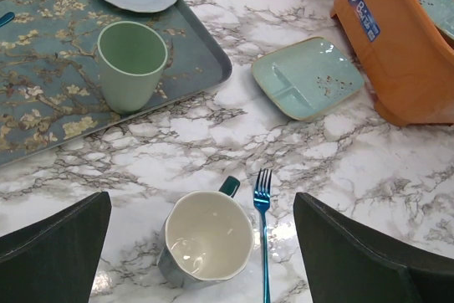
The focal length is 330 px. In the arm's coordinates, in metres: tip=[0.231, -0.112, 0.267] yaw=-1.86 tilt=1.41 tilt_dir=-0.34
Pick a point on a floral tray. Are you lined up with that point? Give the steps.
Floral tray: pixel (22, 88)
Where the gripper would land, going straight down: (145, 288)
Error right in the picture ≈ -0.183 m
Error up in the picture ≈ 0.234 m
Picture right, in the arm's axes = (cos(yaw), sin(yaw)) = (cos(-1.86), sin(-1.86)) = (-0.285, -0.958)
Picture up, in the arm's axes = (-sin(yaw), cos(yaw)) = (0.958, -0.285)
Move = error right × picture right + error up × picture up = -0.183 × (-0.285, -0.958) + 0.234 × (0.958, -0.285) = (0.276, 0.109) m
Target = tip + move = (0.231, -0.112) + (0.276, 0.109) = (0.507, -0.003) m
Distance to move = √(0.276² + 0.109²) = 0.297 m
Lined up (within 0.02 m)? 0.297 ≥ 0.02, so no
